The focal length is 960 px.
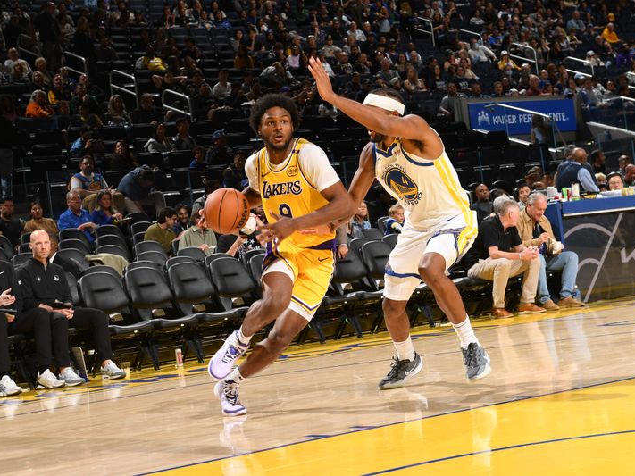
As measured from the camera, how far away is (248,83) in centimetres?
1831

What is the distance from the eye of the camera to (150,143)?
15.1 m

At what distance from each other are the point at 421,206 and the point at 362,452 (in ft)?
8.10

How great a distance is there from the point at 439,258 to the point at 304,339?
16.9 ft

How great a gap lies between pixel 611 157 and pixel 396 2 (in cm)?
1074

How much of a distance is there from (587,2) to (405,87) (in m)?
10.8

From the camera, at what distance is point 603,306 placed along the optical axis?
11.4 metres

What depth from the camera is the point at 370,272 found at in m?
11.4

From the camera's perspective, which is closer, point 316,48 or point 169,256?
point 169,256

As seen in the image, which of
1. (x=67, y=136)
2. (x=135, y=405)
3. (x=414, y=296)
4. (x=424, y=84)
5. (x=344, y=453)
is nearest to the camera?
(x=344, y=453)

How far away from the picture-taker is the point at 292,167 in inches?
223

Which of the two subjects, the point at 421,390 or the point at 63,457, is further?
the point at 421,390

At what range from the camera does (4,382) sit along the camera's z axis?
8480 millimetres

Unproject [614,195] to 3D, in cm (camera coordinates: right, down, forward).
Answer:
(388, -56, 1251)

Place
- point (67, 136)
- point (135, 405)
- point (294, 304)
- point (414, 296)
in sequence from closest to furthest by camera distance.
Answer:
point (294, 304), point (135, 405), point (414, 296), point (67, 136)

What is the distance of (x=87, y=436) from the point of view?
18.2ft

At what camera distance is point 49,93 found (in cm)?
1665

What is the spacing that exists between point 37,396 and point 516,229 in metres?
6.08

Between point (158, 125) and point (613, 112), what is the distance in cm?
897

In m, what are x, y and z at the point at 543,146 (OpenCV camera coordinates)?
(3.95, -1.59, 16.79)

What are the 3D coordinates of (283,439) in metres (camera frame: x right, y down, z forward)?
(-0.17, 1.00, 4.75)

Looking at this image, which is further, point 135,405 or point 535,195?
point 535,195

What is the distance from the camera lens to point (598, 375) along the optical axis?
586cm
